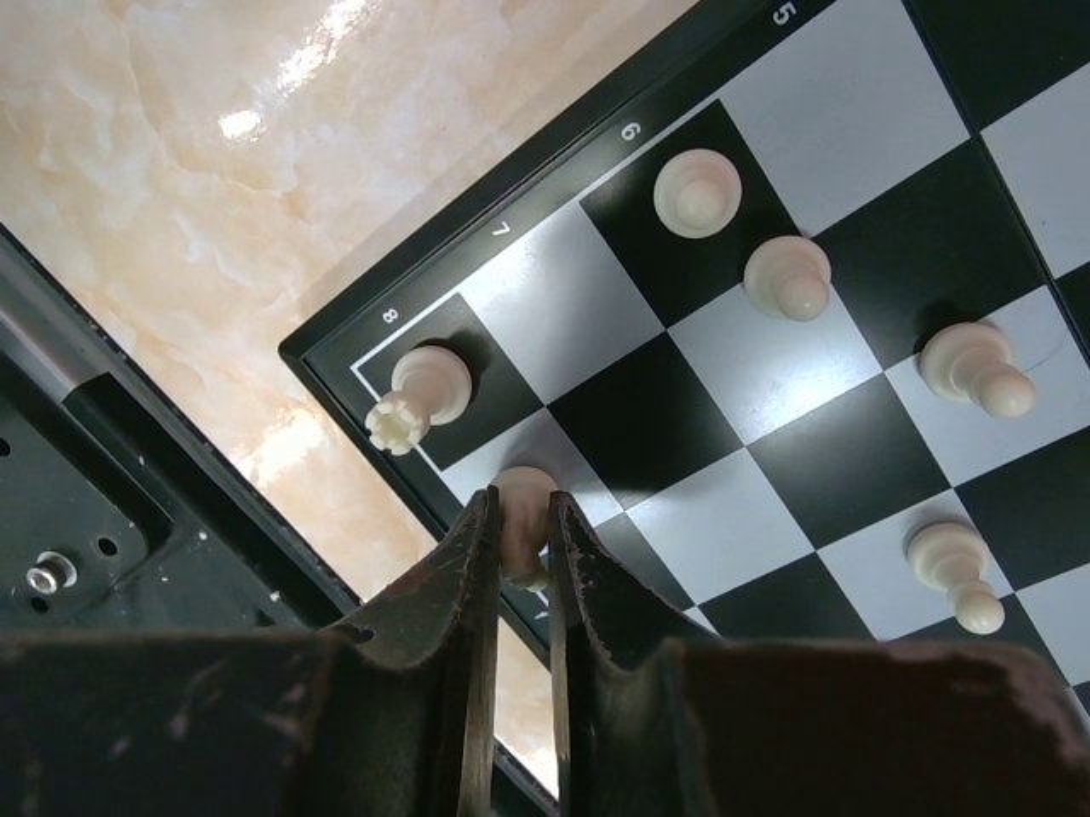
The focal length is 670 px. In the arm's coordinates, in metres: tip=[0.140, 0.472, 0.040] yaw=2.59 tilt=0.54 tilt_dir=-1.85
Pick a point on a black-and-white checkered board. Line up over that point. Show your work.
Black-and-white checkered board: at (755, 458)
Going straight down, the gripper lands at: (528, 504)
Error right in the picture ≈ 0.048 m
Error up in the picture ≈ 0.011 m
Picture right, in the arm's axes = (cos(yaw), sin(yaw)) = (cos(2.59), sin(2.59)) = (-0.852, 0.524)
Picture up, in the arm's axes = (-sin(yaw), cos(yaw)) = (-0.524, -0.852)
Move = error right · picture right + error up · picture up = 0.048 · (-0.852, 0.524) + 0.011 · (-0.524, -0.852) = (-0.047, 0.016) m
Goal = tip + move = (0.140, 0.472) + (-0.047, 0.016) = (0.093, 0.488) m
Length of the move = √((-0.047)² + 0.016²) = 0.050 m
Lined up before the move (within 0.02 m)? 0.050 ≥ 0.02, so no
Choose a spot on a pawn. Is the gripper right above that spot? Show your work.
Pawn: at (966, 365)
Going straight down, the gripper lands at: (528, 504)
Error right in the picture ≈ 0.081 m
Error up in the picture ≈ 0.038 m
Picture right, in the arm's axes = (cos(yaw), sin(yaw)) = (cos(2.59), sin(2.59)) = (-0.852, 0.524)
Picture up, in the arm's axes = (-sin(yaw), cos(yaw)) = (-0.524, -0.852)
Move = error right · picture right + error up · picture up = 0.081 · (-0.852, 0.524) + 0.038 · (-0.524, -0.852) = (-0.089, 0.010) m
Goal = tip + move = (0.140, 0.472) + (-0.089, 0.010) = (0.051, 0.482) m
Length of the move = √((-0.089)² + 0.010²) = 0.090 m
Lined up (within 0.02 m)? 0.090 ≥ 0.02, so no
